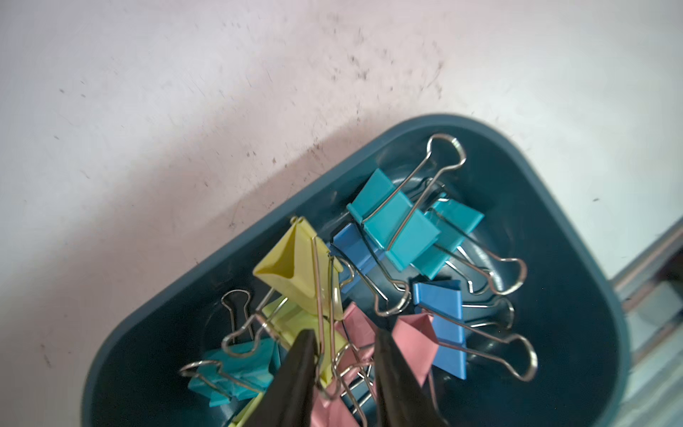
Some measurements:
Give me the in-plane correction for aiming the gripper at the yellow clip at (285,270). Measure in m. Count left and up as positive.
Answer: 0.030, 0.004
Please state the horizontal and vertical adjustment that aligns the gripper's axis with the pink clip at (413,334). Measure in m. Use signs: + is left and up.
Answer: -0.042, -0.038
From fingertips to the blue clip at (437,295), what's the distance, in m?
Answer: 0.091
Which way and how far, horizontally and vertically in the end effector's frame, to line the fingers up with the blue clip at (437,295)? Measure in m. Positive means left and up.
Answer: -0.064, -0.032
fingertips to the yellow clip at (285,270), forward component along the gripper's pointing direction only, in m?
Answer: 0.037
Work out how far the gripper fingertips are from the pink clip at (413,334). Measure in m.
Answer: 0.065
